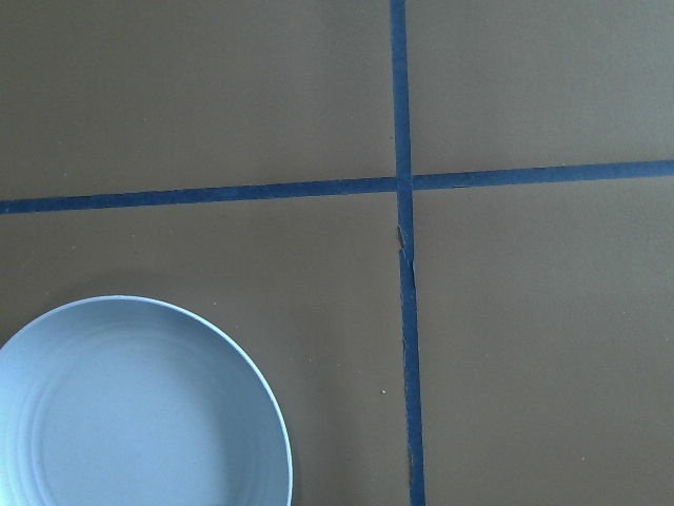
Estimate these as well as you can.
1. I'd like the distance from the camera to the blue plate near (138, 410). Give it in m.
0.340 metres
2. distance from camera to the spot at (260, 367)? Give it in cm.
33.9 centimetres
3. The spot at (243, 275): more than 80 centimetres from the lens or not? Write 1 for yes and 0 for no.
0
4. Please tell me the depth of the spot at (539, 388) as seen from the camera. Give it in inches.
12.7 inches
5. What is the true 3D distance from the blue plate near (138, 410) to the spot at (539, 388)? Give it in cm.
27.5 centimetres
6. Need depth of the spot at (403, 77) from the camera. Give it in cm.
32.8 centimetres
